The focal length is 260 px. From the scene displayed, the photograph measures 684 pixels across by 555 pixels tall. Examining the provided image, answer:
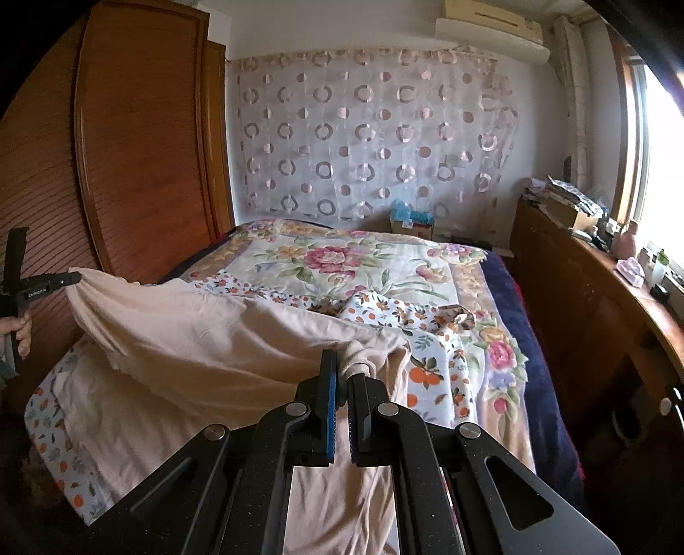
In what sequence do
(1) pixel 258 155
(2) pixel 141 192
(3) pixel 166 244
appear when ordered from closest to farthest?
1. (2) pixel 141 192
2. (3) pixel 166 244
3. (1) pixel 258 155

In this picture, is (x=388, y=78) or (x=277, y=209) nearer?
(x=388, y=78)

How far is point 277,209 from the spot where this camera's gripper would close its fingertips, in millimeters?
2207

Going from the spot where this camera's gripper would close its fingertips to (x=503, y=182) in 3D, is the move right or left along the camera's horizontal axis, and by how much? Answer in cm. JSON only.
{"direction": "right", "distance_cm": 119.6}

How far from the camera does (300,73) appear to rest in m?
1.423

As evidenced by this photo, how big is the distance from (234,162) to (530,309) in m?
2.425

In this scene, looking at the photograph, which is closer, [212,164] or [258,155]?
[212,164]

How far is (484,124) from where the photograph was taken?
1.379 metres

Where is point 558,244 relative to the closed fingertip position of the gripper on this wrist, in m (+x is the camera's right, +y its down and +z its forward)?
(1.209, -0.315, 0.986)

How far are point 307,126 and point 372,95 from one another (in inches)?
20.63

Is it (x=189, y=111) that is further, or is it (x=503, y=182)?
(x=503, y=182)

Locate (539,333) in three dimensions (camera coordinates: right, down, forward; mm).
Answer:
(1124, 212, 1207)

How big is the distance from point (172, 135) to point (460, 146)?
1.724 m

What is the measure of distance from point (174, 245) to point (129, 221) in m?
0.318

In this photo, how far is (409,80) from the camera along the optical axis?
4.364ft

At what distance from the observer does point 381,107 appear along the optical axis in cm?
149.5

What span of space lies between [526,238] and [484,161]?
0.605 metres

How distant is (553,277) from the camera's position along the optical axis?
3.751 ft

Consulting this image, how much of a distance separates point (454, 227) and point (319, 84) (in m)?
1.455

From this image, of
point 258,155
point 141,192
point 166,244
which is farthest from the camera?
point 258,155

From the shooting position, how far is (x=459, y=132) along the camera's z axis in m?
1.467

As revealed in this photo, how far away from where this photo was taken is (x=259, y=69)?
1.428 metres

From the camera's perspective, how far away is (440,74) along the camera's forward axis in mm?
1257

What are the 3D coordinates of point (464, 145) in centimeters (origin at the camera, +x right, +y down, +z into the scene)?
(85.8, -102.6, 151.1)

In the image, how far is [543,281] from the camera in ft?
4.086

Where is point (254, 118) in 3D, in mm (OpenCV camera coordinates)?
(-644, -1357, 1699)
